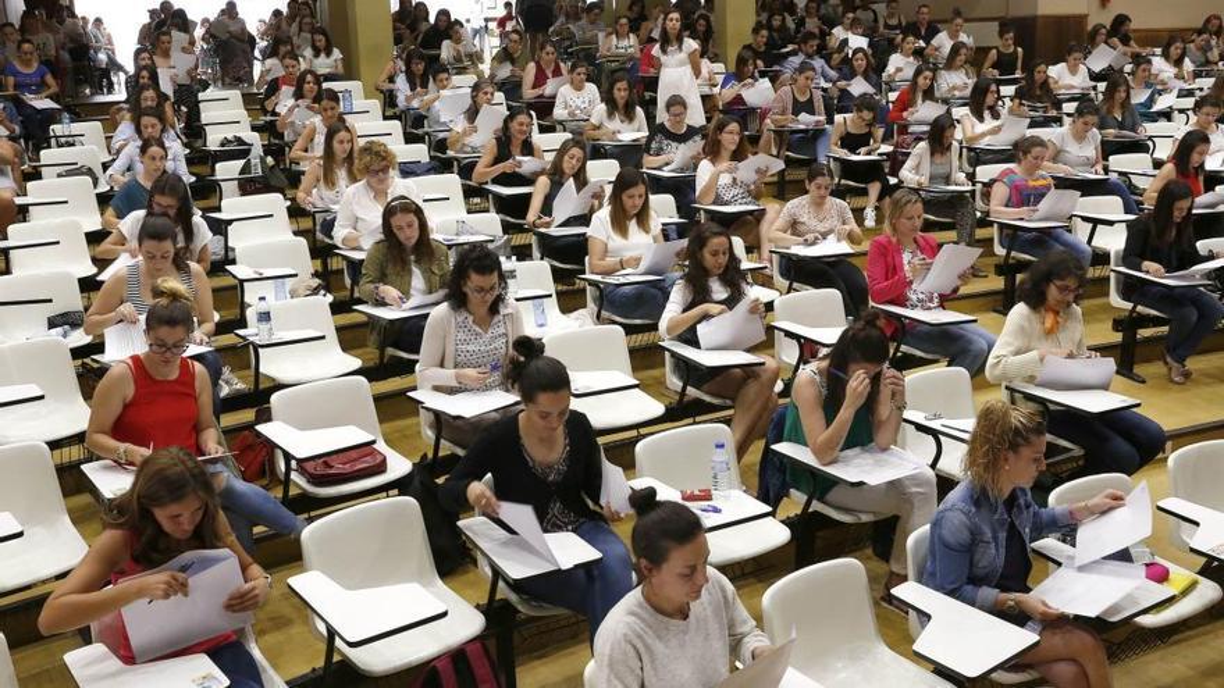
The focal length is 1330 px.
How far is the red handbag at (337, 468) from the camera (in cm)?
464.8
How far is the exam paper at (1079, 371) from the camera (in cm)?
517.6
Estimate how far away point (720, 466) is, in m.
4.281
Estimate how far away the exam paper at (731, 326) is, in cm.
547.7
